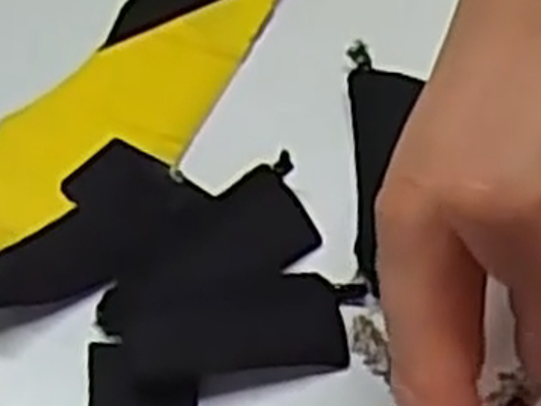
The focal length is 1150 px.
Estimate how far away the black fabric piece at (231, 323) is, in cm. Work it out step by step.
Edges: (119, 339), (343, 319)
True span ~ 4.7 cm
Span in the image = sqrt((343 - 119)**2 + (339 - 319)**2) = 225 px
Depth = focal length * true span / span in the image = 1150 * 4.7 / 225 = 24.0 cm
